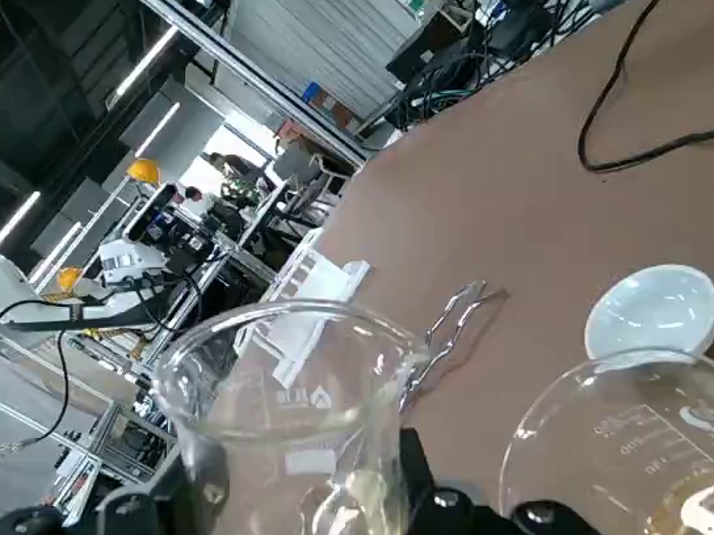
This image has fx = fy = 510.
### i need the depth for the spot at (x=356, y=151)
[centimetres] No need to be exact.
Around 131 centimetres.

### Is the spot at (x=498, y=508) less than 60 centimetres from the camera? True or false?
True.

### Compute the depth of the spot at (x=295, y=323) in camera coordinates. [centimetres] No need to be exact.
Around 15 centimetres.

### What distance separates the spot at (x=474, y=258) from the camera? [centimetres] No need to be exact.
Around 51 centimetres.

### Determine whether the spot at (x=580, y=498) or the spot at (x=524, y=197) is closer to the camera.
The spot at (x=580, y=498).

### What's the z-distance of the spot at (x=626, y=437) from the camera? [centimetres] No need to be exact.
Around 17 centimetres.

